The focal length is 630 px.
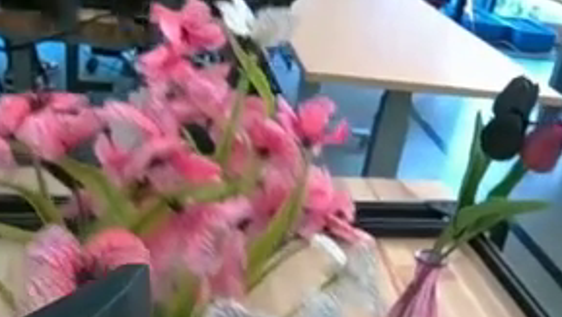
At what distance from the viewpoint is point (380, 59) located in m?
1.797

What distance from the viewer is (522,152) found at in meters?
0.500

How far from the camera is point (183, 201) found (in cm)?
26.8

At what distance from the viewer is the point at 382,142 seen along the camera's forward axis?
2.024 m

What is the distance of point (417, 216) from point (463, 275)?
132mm

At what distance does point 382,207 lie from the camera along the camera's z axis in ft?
3.177

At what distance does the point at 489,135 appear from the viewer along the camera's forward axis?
0.507 metres

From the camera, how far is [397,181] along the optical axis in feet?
3.578

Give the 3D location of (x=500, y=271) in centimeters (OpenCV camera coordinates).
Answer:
(30.5, 15.6, 85.3)

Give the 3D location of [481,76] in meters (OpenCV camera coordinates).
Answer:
(0.577, -0.234, 1.802)

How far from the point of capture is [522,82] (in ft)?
1.853

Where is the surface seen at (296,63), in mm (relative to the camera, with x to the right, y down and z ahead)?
(45, -253, 1708)

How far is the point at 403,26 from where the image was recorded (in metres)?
2.252
